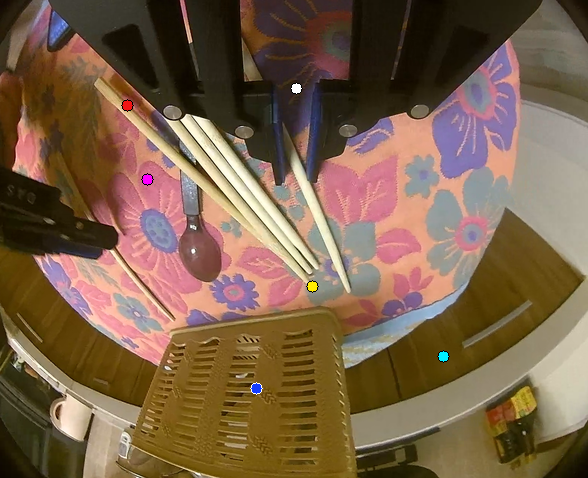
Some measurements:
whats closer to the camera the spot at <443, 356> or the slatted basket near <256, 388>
The slatted basket near <256, 388>
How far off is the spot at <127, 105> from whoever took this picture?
9.5 centimetres
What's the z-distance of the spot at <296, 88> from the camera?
10.3 centimetres
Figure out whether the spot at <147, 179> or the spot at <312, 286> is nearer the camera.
The spot at <147, 179>
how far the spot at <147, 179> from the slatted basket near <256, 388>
16.3 centimetres
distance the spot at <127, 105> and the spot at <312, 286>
18.3 centimetres
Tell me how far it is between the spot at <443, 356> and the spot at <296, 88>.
34.9 centimetres
